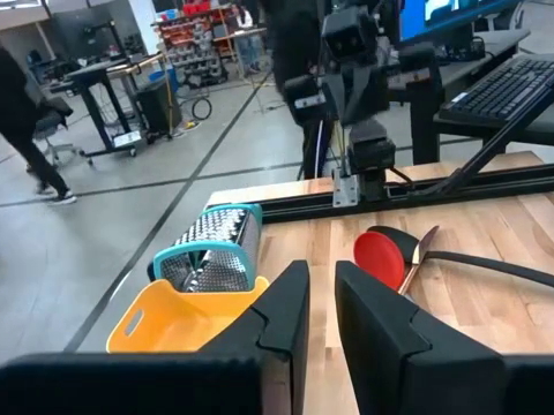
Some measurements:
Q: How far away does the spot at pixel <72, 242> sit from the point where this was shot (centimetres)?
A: 286 cm.
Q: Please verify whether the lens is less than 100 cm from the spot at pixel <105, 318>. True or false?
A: False.
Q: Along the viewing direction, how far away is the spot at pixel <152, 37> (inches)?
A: 185 in.
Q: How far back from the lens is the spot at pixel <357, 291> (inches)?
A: 3 in.
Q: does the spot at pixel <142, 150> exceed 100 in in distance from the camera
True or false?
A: True.
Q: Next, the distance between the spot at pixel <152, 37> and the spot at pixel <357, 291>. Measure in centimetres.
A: 531 cm.
